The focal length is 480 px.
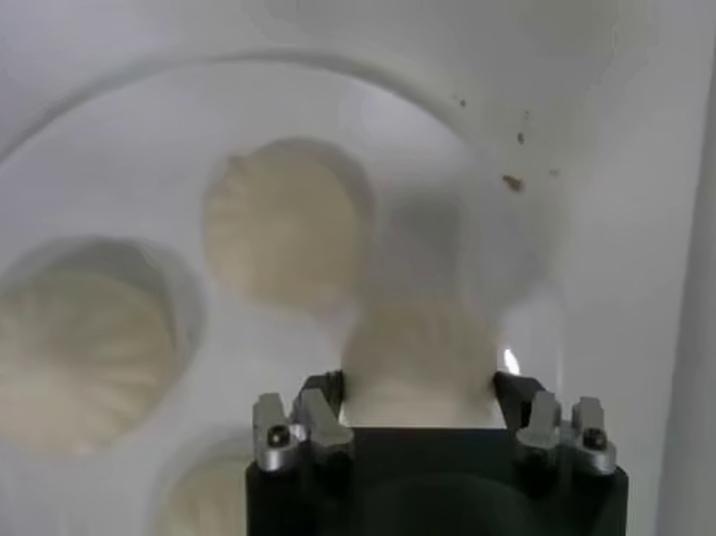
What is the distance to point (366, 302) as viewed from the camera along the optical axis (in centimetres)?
27.3

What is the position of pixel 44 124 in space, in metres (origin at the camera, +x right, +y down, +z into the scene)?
(-0.152, -0.070, 0.248)

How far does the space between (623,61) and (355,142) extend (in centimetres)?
20.9

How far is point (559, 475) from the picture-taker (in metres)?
0.14

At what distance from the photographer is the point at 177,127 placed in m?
0.24

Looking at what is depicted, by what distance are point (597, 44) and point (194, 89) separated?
26.2 centimetres

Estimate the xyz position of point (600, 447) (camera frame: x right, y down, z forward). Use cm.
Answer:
(7.5, 5.6, 14.3)

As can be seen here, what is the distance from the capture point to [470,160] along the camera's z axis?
268mm

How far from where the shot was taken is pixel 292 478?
139 mm

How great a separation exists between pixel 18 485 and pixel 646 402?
1.184 feet

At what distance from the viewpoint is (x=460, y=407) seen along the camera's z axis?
22.3cm

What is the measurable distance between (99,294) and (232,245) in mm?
65

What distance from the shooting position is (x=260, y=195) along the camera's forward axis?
25.9cm

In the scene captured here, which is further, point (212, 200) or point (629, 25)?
point (629, 25)

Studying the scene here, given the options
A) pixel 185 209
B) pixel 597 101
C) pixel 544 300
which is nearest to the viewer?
pixel 185 209

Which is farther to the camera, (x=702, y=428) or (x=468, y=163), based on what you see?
(x=702, y=428)

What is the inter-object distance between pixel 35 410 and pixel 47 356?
0.077 feet

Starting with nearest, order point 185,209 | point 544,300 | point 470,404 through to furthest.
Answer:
point 470,404, point 185,209, point 544,300

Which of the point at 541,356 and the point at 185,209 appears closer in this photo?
the point at 185,209

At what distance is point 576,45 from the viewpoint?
12.38 inches

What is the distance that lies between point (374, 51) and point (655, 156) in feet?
0.69

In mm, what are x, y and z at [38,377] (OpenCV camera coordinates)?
(-134, 47, 214)

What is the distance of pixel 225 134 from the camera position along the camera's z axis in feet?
0.82
